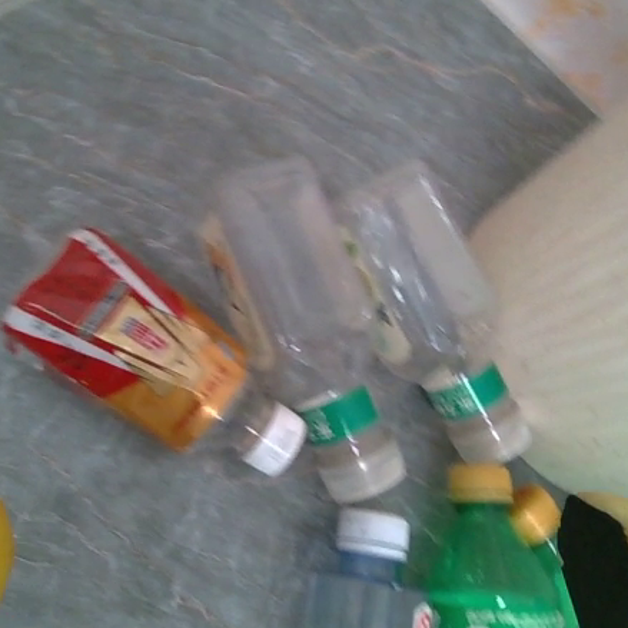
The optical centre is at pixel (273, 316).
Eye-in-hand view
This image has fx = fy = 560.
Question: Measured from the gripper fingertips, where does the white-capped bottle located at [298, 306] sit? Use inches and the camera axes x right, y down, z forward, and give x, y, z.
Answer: (0.4, -1.5, 6.4)

